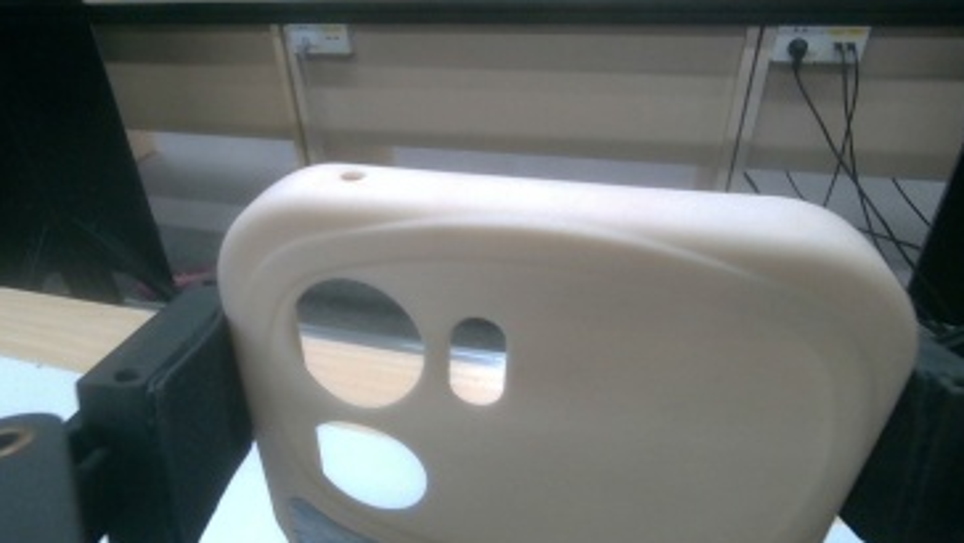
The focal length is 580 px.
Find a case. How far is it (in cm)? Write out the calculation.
Position in the image: (581, 385)
Endpoints: (242, 366), (909, 366)
Apparent span = 909 - 242 = 667 px
True span ≈ 8.4 cm
Distance from the camera = focal length × true span / apparent span = 580 × 8.4 / 667 = 7.3 cm
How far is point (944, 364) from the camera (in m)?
0.068
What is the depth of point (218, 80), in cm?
170.9
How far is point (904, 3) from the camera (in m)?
1.092
